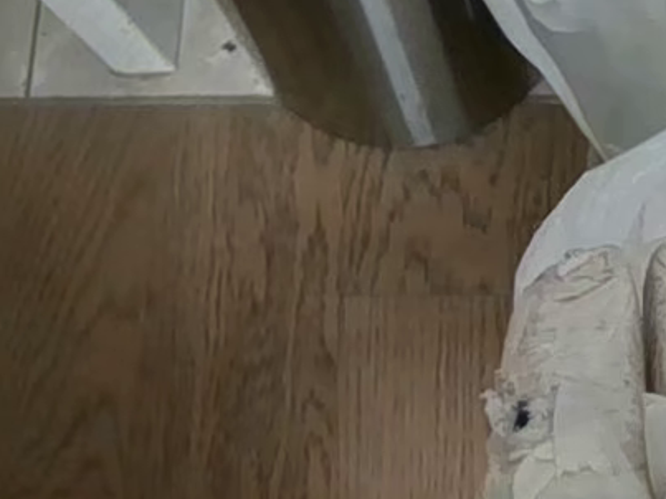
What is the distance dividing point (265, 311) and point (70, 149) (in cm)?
17.7

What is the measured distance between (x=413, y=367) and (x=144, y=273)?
188 millimetres

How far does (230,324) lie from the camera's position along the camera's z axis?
0.701 m

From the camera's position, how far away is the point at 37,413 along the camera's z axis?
0.717 meters

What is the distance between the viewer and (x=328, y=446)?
66.4cm

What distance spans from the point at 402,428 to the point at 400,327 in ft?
0.209

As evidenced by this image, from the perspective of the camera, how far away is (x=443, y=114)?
66.2cm

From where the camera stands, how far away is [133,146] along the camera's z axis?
2.465 ft

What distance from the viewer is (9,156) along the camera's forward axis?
77.0 cm

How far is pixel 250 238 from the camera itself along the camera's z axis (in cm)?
71.3

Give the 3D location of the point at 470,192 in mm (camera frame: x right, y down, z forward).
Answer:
(89, -36, 686)

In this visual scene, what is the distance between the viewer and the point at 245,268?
0.709m

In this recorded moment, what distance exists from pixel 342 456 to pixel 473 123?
22.5 centimetres

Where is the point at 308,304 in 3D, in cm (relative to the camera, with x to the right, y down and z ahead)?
(-1.3, 3.6, 69.2)

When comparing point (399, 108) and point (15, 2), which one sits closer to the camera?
point (399, 108)

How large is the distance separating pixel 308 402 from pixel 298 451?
0.031m

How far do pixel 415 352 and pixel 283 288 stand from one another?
0.096 metres

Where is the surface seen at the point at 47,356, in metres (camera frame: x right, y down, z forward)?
(-0.178, 0.070, 0.726)

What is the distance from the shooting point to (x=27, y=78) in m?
0.784
